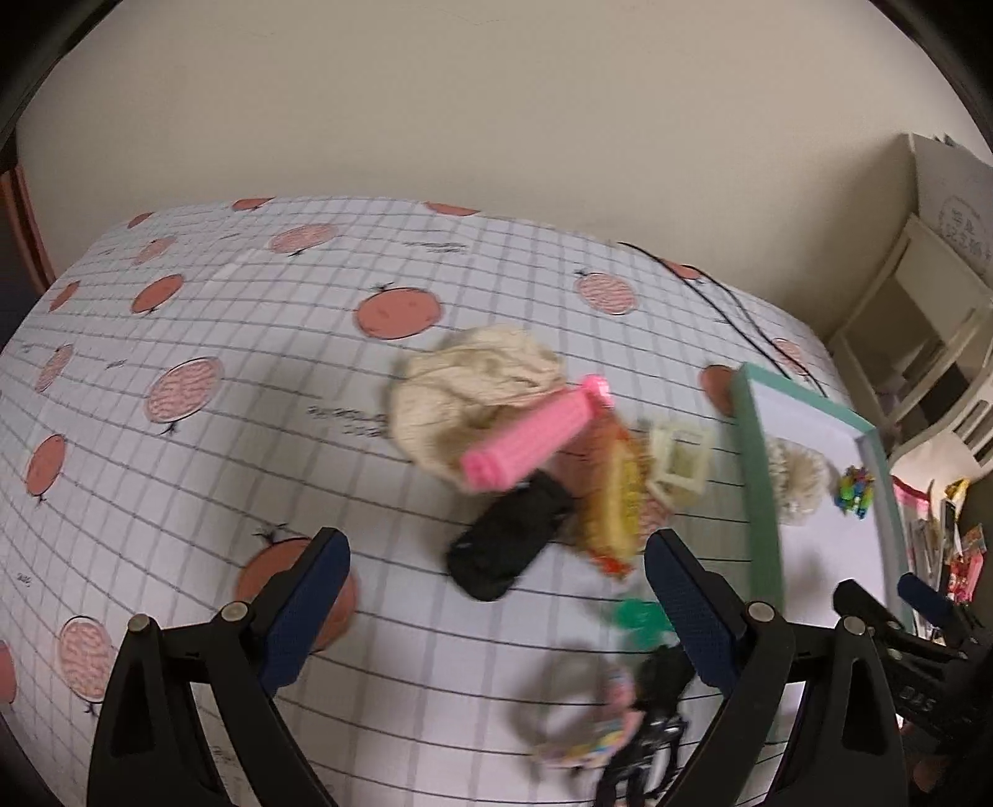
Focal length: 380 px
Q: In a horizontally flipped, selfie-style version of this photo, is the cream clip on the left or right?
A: left
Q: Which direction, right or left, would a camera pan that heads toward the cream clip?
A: right
